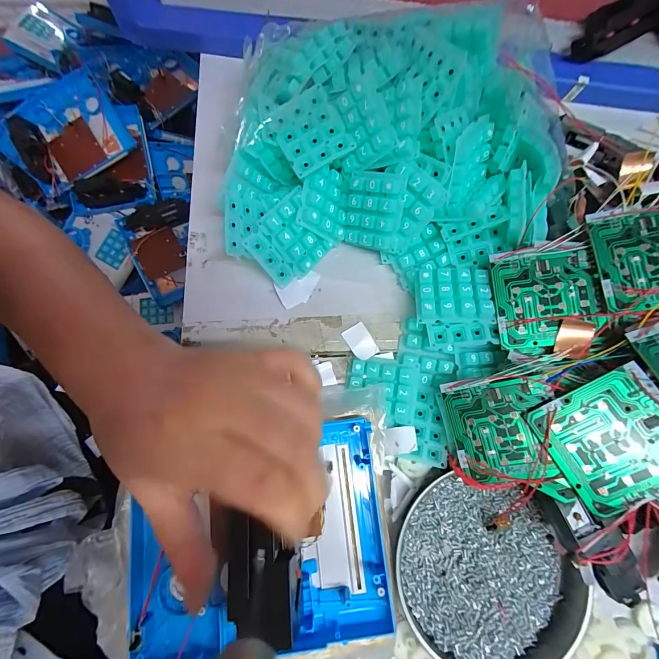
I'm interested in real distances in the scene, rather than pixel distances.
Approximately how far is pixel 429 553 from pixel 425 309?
0.611 ft

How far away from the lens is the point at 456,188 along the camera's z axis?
0.260 meters

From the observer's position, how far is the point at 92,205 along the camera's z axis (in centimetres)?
53.9

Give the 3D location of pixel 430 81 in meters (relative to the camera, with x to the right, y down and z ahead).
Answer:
(0.076, -0.186, 0.248)

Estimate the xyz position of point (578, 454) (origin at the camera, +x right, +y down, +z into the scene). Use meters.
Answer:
(0.162, 0.081, 0.216)

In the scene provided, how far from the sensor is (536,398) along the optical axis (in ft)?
0.763

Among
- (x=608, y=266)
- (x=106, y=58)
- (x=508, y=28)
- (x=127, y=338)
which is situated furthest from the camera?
(x=106, y=58)

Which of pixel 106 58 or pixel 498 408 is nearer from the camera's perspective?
pixel 498 408

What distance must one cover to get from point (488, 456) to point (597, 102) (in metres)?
0.386

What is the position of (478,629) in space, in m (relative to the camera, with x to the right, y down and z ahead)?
(0.105, 0.211, 0.234)

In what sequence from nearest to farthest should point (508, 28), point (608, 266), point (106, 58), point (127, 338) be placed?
point (127, 338)
point (608, 266)
point (508, 28)
point (106, 58)

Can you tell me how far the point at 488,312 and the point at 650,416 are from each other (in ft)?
0.368

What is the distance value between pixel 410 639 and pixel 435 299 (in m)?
0.248

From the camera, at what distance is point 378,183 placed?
0.846ft

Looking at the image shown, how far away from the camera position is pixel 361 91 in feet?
0.818

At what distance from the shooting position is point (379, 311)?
0.942ft

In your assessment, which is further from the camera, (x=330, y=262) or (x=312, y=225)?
(x=330, y=262)

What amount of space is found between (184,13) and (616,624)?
2.158ft

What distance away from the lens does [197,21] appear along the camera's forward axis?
0.340m

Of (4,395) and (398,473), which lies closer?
(398,473)

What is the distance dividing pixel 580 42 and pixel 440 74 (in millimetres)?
203

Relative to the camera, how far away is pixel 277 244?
27.1 centimetres

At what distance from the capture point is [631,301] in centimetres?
22.7
